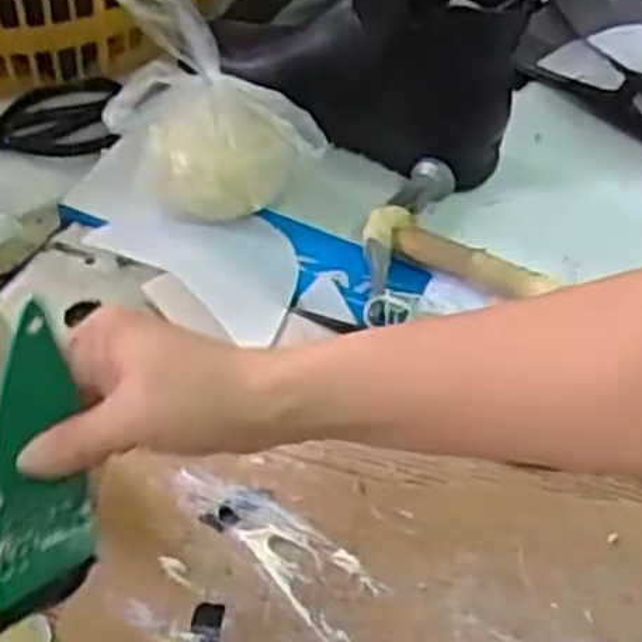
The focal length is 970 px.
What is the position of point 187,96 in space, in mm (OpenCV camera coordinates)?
(-84, -141, 621)

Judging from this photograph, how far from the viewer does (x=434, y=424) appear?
37.1 cm

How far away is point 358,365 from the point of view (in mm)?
368

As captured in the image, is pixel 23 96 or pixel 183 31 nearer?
pixel 183 31

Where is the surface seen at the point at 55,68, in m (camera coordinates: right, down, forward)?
(-0.206, -0.195, 0.769)

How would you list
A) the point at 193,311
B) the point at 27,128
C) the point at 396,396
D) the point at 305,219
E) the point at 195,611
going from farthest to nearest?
the point at 27,128 > the point at 305,219 > the point at 193,311 > the point at 195,611 > the point at 396,396

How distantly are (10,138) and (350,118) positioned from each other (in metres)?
0.255

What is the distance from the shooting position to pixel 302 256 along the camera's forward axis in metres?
0.647

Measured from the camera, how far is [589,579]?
47.8 cm

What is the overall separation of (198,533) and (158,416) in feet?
0.449

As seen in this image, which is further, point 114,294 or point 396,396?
point 114,294

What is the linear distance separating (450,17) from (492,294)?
17.1 cm

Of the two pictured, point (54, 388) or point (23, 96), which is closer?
point (54, 388)

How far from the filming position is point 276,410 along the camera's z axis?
0.371 meters

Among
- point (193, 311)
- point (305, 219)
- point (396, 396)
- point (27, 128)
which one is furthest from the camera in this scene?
point (27, 128)

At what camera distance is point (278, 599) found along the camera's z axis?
46.5cm

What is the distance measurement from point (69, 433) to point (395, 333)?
0.131 metres

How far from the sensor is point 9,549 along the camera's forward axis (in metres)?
0.388

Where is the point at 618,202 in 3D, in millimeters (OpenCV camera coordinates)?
(208, -82, 681)

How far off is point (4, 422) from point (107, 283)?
262 mm

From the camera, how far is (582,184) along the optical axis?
69.2cm

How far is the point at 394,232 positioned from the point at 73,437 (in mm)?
312

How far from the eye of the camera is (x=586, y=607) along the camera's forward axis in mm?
467
